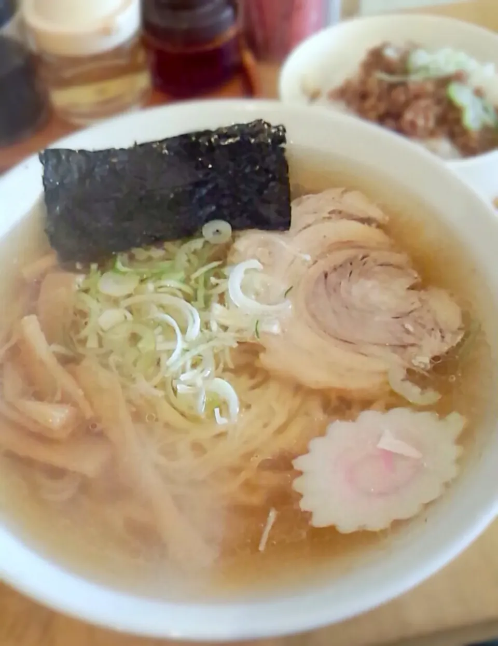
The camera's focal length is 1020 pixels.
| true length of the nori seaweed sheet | 8.9 centimetres. |
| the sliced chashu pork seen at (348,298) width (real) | 6.3 centimetres. |
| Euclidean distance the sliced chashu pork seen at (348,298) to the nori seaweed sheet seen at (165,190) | 7.7 centimetres. |
